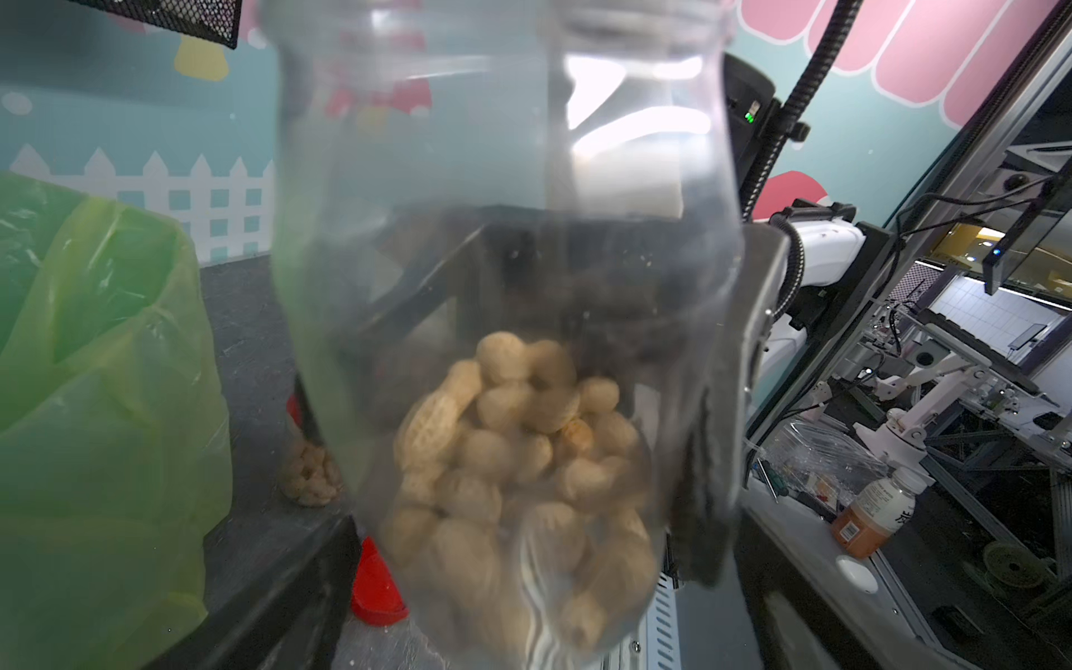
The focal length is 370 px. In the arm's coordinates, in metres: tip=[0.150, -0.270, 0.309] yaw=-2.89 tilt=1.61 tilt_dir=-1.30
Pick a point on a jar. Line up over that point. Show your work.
Jar: at (510, 291)
Going straight down, the gripper lands at: (541, 536)
Offset right in the image: about -0.027 m
Offset up in the image: about 0.006 m
Image right, in the arm's axes = (cos(yaw), sin(yaw)) = (cos(-2.89), sin(-2.89)) = (-0.969, -0.249)
Image up, in the arm's axes = (-sin(yaw), cos(yaw)) = (0.249, -0.969)
Move = offset right * image right + offset up * image up = -0.027 * (-0.969, -0.249) + 0.006 * (0.249, -0.969) = (0.028, 0.001) m
New position = tip + move = (0.150, -0.270) + (0.028, 0.001) = (0.178, -0.269) m
Distance to move = sqrt(0.028^2 + 0.001^2) = 0.028 m
Lined up before moving (within 0.02 m)? 0.028 >= 0.02, so no
